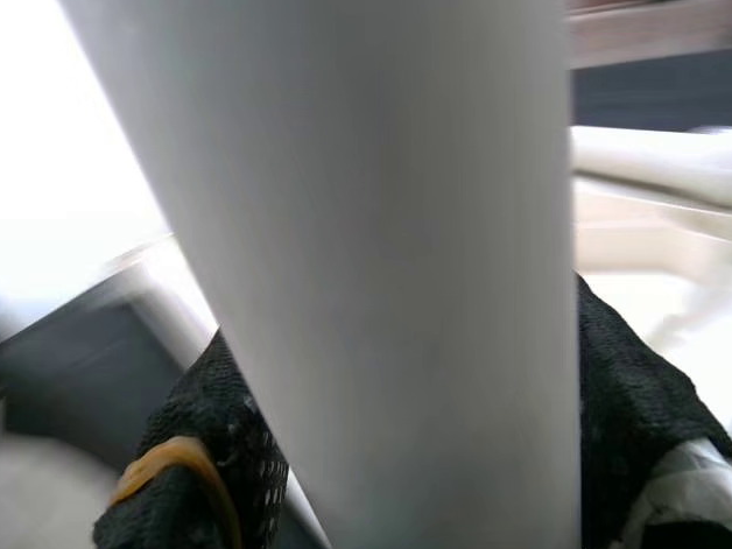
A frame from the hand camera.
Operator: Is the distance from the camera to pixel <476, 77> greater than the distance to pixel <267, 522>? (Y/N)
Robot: N
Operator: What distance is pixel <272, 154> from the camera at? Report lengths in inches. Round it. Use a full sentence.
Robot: The z-distance from the camera to pixel <272, 154> is 2 inches.
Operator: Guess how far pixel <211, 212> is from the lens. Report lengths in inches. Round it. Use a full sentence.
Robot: From where the picture was taken, pixel <211, 212> is about 2 inches away.
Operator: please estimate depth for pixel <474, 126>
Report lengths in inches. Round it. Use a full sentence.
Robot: The distance between the lens and pixel <474, 126> is 2 inches.
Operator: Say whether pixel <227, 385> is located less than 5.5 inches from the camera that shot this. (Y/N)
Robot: Y
